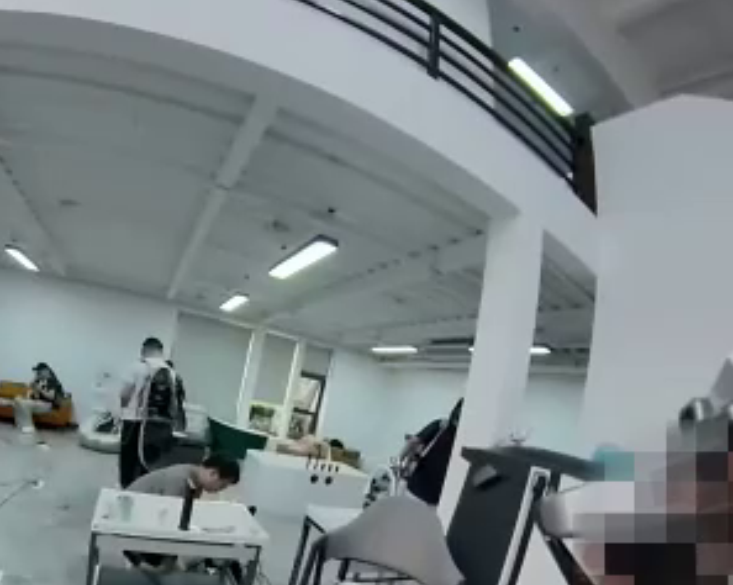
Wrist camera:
Going straight from the surface at (55, 509) to the surface at (82, 526) covers 0.40 meters.
The estimated depth of the surface at (16, 356) from the camera is 3.74 meters.
The depth of the surface at (82, 526) is 1.90 meters.
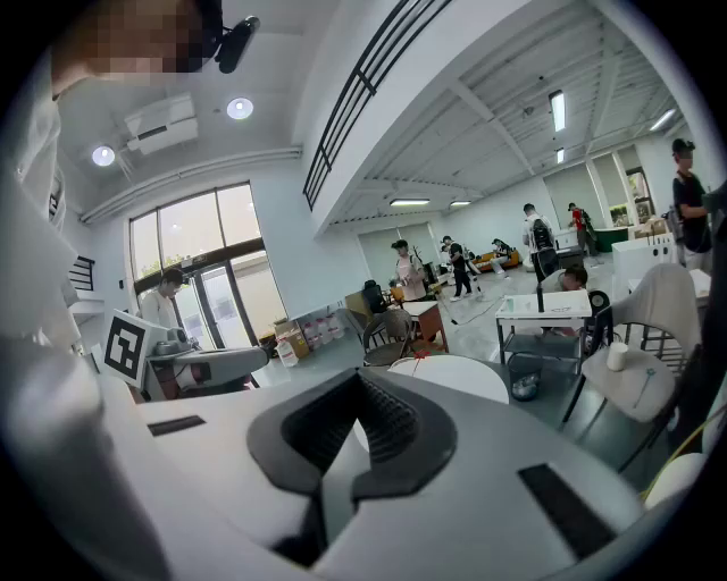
Going straight from the surface at (257, 306) to the surface at (478, 245) covers 7.23 meters.
The estimated depth of the surface at (369, 264) from the camera is 4.88 meters.
The depth of the surface at (478, 245) is 5.44 meters.
